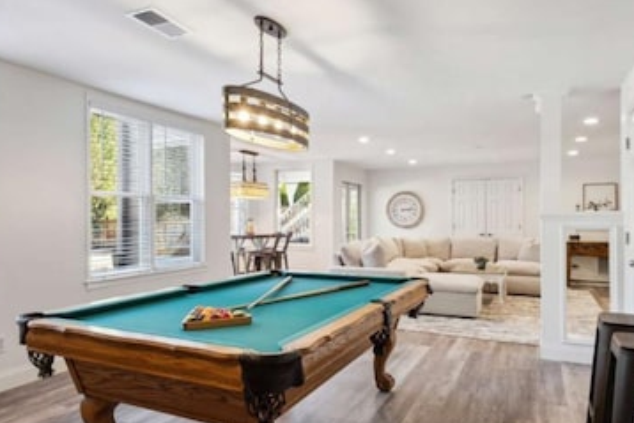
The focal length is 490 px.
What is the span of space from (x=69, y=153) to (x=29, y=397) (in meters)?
1.96

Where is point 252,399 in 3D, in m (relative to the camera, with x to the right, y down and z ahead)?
(-0.22, 0.63, 1.59)

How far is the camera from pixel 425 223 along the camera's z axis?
1115 cm

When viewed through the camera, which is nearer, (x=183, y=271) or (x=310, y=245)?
(x=183, y=271)

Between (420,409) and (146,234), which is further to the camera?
(146,234)

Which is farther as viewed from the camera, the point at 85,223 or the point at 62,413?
the point at 85,223

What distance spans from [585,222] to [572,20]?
79.1 inches

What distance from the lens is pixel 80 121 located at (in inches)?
160

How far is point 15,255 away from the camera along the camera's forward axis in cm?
350

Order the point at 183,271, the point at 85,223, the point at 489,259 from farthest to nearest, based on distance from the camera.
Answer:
the point at 489,259 > the point at 183,271 > the point at 85,223

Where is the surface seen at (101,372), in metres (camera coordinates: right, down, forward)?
(-0.94, 0.70, 2.02)

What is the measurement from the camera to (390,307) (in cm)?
269

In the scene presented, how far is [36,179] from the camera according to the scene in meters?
3.67

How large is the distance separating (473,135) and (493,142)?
2.77 ft

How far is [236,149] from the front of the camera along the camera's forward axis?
25.9 ft

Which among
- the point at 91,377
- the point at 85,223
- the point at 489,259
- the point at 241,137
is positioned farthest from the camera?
the point at 489,259

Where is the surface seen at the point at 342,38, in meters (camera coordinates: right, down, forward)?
(0.14, -1.11, 3.24)

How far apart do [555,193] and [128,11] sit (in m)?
3.87

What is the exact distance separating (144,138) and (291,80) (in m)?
1.71

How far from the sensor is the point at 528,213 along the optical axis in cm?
1042

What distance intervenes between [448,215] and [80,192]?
844cm

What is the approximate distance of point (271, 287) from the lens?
3.37m

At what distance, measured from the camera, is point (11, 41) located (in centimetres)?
306
